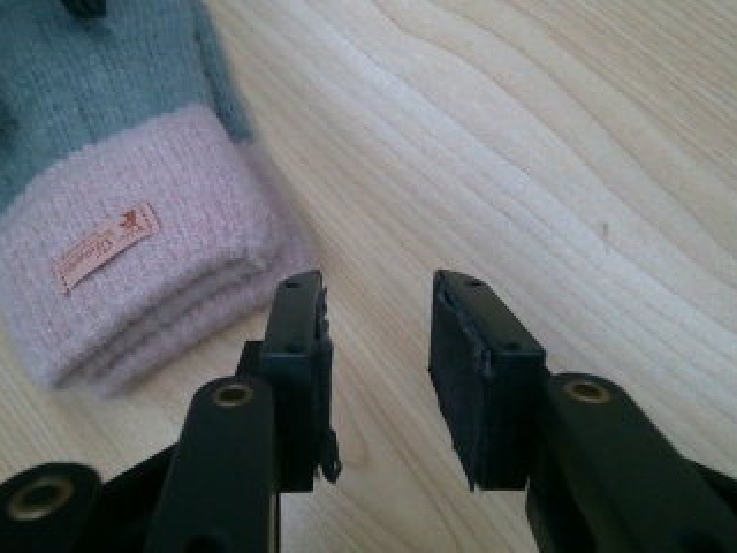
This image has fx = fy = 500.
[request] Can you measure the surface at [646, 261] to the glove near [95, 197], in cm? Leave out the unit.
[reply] 16
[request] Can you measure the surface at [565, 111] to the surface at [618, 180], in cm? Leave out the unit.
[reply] 3
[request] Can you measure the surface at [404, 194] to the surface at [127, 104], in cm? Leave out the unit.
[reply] 9
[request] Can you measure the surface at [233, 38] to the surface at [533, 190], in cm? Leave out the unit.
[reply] 12
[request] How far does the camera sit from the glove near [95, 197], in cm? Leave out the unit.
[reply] 13
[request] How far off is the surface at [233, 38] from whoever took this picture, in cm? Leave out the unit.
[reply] 18
